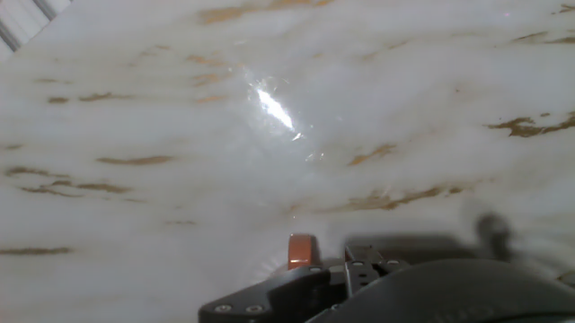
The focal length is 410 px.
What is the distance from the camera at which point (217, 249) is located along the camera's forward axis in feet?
1.204

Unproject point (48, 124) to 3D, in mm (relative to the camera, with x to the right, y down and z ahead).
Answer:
(-223, -36, 372)

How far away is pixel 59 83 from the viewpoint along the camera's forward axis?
0.373 meters

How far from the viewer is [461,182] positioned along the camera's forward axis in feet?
1.192

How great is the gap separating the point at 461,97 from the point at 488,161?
6.2cm

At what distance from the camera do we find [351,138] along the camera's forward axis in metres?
0.366

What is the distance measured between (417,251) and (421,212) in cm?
3.5

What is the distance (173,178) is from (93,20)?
0.162m

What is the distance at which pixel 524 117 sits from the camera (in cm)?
36.2

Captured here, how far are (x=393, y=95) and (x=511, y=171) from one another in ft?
0.407

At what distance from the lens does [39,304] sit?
0.370m

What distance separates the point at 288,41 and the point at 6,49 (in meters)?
0.261

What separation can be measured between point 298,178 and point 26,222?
25.2 centimetres

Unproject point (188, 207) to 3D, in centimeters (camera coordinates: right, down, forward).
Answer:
(-9.5, 4.0, 36.8)

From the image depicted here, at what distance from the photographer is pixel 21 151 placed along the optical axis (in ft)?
1.223

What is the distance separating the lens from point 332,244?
1.198 ft

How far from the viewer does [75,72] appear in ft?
1.222

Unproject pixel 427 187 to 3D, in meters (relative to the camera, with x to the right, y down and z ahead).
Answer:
(0.120, 0.022, 0.364)
